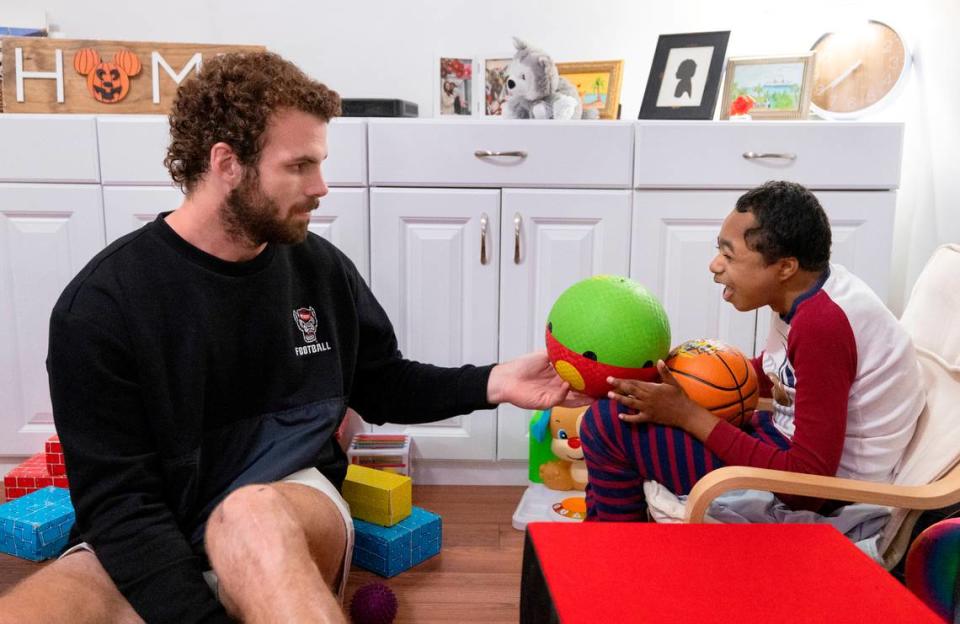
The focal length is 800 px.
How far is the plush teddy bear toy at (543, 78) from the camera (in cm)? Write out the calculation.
Opposite edges: (516, 37), (516, 119)
Physical span ≈ 25.1 cm
Span in pixels = 119 − 37 = 82 px
Distance from the camera = focal length × physical span ÷ span in pixels = 800 × 25.1 ÷ 82 = 244.9 cm
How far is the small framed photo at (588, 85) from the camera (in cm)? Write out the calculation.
Opposite edges: (556, 64), (623, 64)
Physical span ≈ 22.2 cm
Span in pixels = 623 − 556 = 67 px
Distance from the camera = focal length × physical span ÷ span in pixels = 800 × 22.2 ÷ 67 = 265.1 cm
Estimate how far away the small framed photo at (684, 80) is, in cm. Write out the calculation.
Opposite edges: (638, 117), (729, 31)
Physical span ≈ 39.1 cm
Span in pixels = √((729 − 638)² + (117 − 31)²) = 125 px
Distance from the camera = focal length × physical span ÷ span in pixels = 800 × 39.1 ÷ 125 = 250.2 cm
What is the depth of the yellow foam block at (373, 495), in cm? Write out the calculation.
Opposite edges: (342, 495), (412, 495)
Physical span ≈ 18.0 cm
Span in pixels = 412 − 342 = 70 px
Distance from the camera = focal length × physical span ÷ span in pixels = 800 × 18.0 ÷ 70 = 205.7 cm
